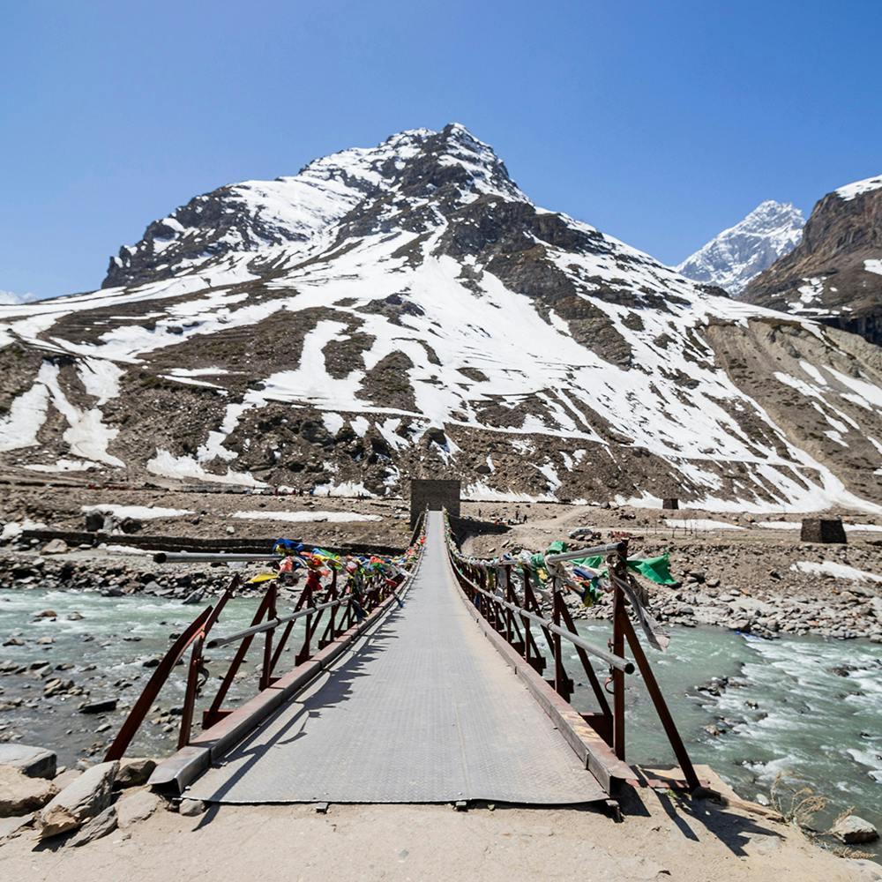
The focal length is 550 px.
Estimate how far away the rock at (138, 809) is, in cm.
311.9
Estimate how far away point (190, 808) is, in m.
3.102
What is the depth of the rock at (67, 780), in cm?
413.5
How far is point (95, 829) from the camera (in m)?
2.908
